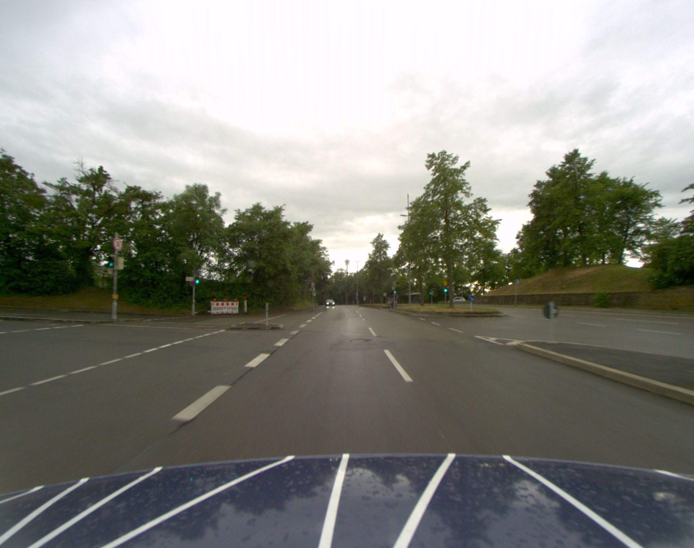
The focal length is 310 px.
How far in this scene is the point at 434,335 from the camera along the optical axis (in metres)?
11.1

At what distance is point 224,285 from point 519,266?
171 ft

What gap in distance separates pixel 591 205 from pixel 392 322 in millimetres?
33592

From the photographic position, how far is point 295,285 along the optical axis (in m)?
33.5

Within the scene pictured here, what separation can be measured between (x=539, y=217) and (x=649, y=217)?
10814 millimetres

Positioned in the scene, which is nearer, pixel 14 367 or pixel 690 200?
pixel 14 367

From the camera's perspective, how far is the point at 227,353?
28.5 feet

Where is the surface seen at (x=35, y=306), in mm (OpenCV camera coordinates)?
(-21308, 2256, 21250)

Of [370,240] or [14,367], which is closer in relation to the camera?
[14,367]

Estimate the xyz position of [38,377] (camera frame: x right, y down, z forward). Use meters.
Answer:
(-5.76, 1.95, 5.70)

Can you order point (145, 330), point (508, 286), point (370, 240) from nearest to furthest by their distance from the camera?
point (145, 330)
point (508, 286)
point (370, 240)

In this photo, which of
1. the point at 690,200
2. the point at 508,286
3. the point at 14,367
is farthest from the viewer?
the point at 508,286

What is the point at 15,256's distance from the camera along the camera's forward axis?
22.2m

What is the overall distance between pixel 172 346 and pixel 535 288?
38.6 metres

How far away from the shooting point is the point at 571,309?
879 inches

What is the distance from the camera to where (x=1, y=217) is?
2269 cm

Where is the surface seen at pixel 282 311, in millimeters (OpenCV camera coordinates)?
(-6117, 3687, 29535)

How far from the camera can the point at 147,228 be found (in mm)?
23821

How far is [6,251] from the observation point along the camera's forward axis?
70.5ft

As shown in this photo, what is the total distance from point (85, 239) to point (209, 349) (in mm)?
20140

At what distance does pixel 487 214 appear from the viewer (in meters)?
21.9

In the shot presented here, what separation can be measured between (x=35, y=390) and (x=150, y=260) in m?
22.0

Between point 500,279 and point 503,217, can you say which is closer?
point 503,217
